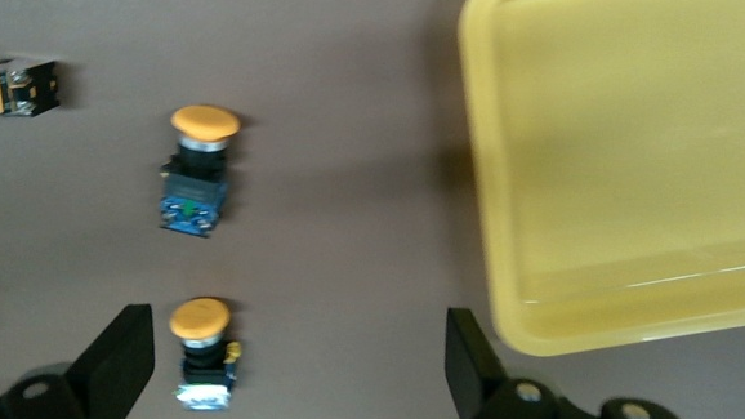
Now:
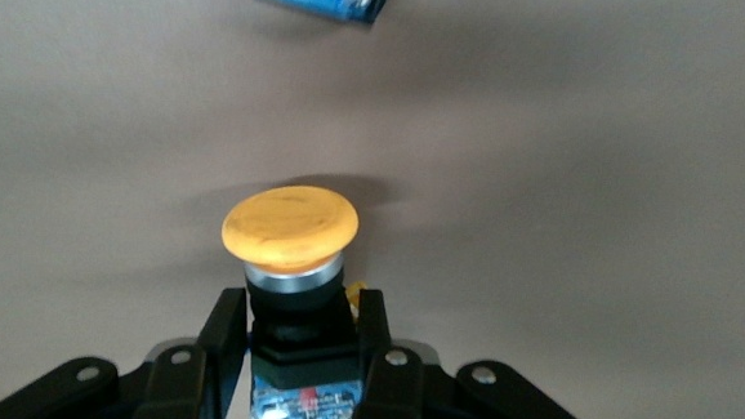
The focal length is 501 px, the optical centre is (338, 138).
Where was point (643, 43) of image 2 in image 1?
[346, 227]
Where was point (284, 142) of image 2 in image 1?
[185, 271]
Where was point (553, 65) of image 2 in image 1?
[306, 236]
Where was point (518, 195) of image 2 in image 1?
[300, 294]
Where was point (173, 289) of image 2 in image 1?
hidden
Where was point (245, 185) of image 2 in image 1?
[168, 290]
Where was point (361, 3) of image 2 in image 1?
[204, 228]
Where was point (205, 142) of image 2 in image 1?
[148, 271]
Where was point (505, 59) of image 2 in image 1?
[284, 235]
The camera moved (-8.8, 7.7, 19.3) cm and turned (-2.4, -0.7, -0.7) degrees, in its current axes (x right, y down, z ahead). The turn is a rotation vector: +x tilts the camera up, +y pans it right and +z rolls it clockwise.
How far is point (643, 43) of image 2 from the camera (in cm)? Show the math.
Match in image 1: (346, 227)
Lens distortion: small
Without the rotation = (346, 227) rotated by (2.4, 0.7, 0.7) degrees = (351, 206)
Parallax in x = 351 − 643 = -292 px
Pixels from centre = 351 − 338 = 13 px
Depth = (focal length × move right − pixels from centre × move ahead) ÷ parallax = (501 × (-8.8) − 13 × 19.3) ÷ (-292) = (-4408.8 − 250.9) ÷ (-292) = -4659.7 ÷ (-292) = 16.0 cm
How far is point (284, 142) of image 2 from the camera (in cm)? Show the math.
Match in image 1: (185, 271)
Lens distortion: small
Without the rotation = (185, 271) rotated by (2.4, 0.7, 0.7) degrees = (192, 247)
Parallax in y = 247 − 142 = 105 px
Pixels from centre = 247 − 138 = 109 px
Depth = (focal length × move down − pixels from centre × move ahead) ÷ parallax = (501 × 7.7 − 109 × 19.3) ÷ 105 = (3857.7 − 2103.7) ÷ 105 = 1754 ÷ 105 = 16.7 cm
